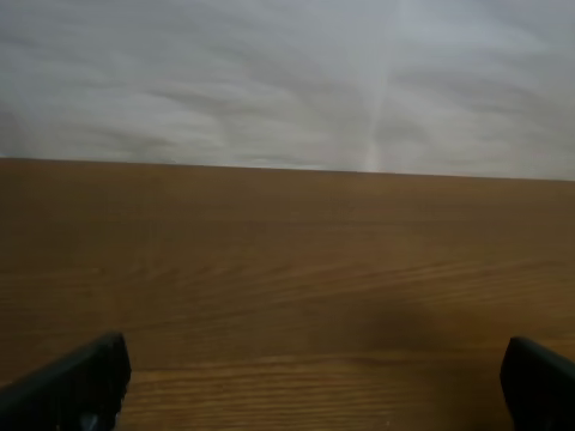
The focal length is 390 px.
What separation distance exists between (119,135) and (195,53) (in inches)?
6.78

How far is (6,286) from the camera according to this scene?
1.176 ft

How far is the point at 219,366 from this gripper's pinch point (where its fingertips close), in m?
0.23

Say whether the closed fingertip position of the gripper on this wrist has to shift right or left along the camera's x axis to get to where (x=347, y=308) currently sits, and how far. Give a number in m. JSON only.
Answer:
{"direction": "right", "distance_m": 0.053}

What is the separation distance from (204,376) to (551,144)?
0.75 m

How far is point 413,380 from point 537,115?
600mm

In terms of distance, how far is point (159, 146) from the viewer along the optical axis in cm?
62.0

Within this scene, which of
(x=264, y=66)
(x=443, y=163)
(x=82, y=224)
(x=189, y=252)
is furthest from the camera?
(x=443, y=163)

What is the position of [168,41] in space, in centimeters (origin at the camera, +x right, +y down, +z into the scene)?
(-16.5, -24.2, 54.7)

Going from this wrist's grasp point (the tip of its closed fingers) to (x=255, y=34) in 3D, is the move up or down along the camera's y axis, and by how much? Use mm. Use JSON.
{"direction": "up", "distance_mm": 294}

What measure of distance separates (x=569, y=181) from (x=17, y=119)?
0.99 metres

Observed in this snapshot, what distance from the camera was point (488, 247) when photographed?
500 millimetres

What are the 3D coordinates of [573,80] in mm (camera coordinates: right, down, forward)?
(502, -237, 649)

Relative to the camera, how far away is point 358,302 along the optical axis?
1.254 feet

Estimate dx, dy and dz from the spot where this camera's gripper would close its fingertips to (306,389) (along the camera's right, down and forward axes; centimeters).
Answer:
(0.8, 9.5, 19.3)

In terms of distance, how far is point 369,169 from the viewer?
68.6 centimetres

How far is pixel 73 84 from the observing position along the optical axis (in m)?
0.56

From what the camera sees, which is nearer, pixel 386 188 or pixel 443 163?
pixel 386 188

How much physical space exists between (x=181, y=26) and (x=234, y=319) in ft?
1.35

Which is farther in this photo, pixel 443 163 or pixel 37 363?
pixel 443 163

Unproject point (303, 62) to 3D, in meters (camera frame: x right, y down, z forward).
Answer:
(0.025, -0.229, 0.582)

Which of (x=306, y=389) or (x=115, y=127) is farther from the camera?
(x=115, y=127)

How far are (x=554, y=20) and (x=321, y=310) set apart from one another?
0.61 meters

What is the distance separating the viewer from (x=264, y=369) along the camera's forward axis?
30.3 cm

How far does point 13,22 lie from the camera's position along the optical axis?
0.52 metres

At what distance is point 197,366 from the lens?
300mm

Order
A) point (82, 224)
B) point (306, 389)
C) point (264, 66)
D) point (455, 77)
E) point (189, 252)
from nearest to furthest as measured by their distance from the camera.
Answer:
point (306, 389) → point (189, 252) → point (82, 224) → point (264, 66) → point (455, 77)
